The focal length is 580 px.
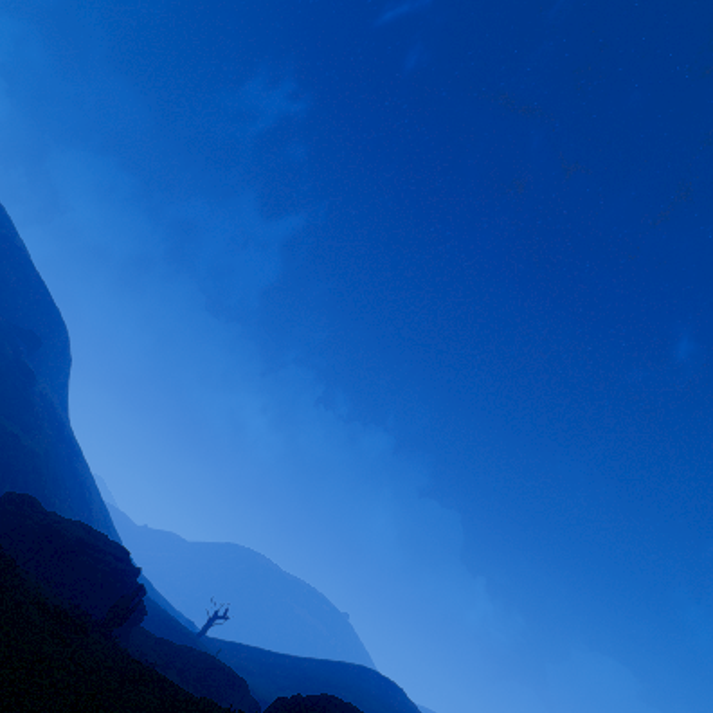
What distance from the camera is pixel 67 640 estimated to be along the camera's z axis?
14195 millimetres

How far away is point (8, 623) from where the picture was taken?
35.5ft

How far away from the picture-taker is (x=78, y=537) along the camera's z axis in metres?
42.1

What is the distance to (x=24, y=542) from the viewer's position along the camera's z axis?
39183 mm

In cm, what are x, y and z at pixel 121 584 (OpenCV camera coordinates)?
(-1789, 1732, 4364)

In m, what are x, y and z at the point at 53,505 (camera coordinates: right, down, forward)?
(-40.95, 20.04, 77.22)

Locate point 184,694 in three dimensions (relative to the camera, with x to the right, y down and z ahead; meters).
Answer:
(-4.37, 8.58, 14.60)

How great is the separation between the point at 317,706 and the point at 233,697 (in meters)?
24.1

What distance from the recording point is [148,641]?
49781mm

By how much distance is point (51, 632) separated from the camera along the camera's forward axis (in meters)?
13.6

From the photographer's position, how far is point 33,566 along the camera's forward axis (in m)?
37.7

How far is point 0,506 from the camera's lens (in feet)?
142

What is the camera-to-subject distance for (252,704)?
49291mm
